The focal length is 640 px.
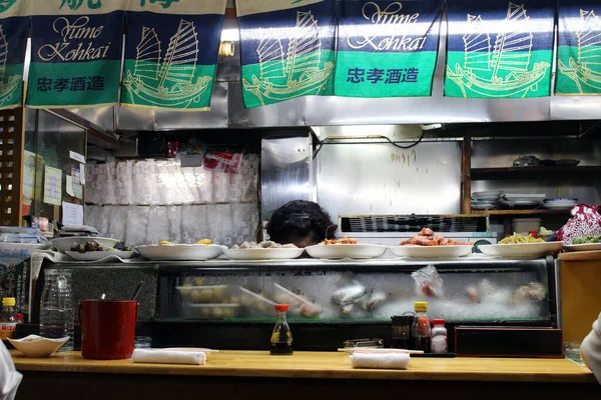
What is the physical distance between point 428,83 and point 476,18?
537 millimetres

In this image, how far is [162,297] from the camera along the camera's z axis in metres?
3.66

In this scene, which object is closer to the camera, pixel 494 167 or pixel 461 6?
pixel 461 6

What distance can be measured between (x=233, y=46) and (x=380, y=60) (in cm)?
325

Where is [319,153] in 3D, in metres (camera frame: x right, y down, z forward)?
(0.22, -0.55, 7.59)

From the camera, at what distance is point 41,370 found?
298 cm

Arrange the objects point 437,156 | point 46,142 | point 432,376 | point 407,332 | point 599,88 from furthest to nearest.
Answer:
point 437,156
point 46,142
point 599,88
point 407,332
point 432,376

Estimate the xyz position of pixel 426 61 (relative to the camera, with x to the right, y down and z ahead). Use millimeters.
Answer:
(820, -905, 4184)

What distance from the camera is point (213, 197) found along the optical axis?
7.71 metres

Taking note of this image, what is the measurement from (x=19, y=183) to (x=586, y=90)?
430 cm

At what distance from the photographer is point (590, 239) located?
11.0 ft

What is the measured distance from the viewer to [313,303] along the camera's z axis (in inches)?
141

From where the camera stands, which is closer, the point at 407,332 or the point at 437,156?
the point at 407,332

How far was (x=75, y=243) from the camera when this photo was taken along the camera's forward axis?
3.88 m

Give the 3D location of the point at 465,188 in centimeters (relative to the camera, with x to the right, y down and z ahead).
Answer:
(186, -13, 722)

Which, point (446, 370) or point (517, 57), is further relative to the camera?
point (517, 57)

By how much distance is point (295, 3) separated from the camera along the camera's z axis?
4297 millimetres

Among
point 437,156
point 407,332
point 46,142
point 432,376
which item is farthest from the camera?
point 437,156

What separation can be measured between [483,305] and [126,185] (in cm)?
551

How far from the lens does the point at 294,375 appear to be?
271 cm

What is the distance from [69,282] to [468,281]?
229cm

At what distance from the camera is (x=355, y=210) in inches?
296

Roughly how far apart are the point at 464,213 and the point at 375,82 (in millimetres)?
3419
